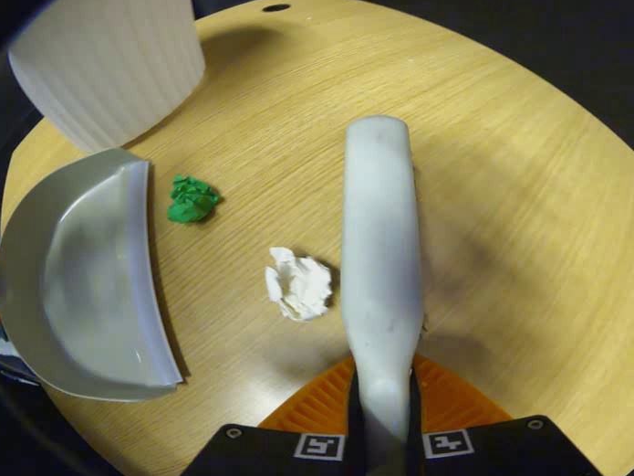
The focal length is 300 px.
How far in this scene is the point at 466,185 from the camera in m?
0.175

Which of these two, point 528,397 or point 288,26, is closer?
point 528,397

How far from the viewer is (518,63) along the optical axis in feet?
0.662

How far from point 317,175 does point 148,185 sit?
148 mm

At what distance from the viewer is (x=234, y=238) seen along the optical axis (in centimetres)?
18.1

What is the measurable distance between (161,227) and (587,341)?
12.54 inches

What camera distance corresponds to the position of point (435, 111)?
0.667 ft

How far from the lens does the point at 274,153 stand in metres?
0.203

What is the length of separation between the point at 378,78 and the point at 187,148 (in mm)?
183

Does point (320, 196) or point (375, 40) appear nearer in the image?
point (320, 196)

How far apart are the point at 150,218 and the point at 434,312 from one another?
0.216m

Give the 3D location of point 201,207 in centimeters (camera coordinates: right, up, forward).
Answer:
(-7.9, 2.2, 18.6)

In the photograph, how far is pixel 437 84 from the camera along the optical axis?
0.709ft

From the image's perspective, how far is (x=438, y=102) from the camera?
207 mm

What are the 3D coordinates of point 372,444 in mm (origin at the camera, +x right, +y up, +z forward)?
(15, -84, 78)

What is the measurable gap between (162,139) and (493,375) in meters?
0.331

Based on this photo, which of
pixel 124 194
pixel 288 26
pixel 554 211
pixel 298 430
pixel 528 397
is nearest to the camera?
pixel 298 430

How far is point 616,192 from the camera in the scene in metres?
0.150

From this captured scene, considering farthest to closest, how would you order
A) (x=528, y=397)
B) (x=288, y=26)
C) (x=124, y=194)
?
(x=288, y=26), (x=124, y=194), (x=528, y=397)

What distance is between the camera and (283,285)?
0.159m

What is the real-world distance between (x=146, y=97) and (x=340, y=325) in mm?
262

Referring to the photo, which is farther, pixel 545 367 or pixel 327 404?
pixel 545 367

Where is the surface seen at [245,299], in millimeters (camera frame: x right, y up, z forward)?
(-44, -41, 169)
